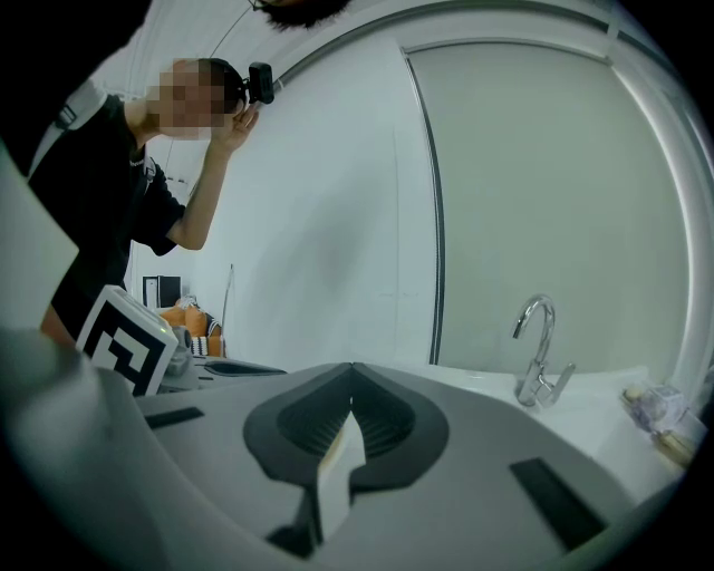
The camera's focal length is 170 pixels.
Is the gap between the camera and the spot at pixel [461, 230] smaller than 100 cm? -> Yes
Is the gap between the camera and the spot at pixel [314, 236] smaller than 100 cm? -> Yes
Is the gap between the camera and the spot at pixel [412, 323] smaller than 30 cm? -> No
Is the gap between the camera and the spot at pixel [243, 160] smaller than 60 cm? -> No
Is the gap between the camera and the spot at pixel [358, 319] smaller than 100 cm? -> Yes
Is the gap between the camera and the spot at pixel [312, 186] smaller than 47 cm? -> No
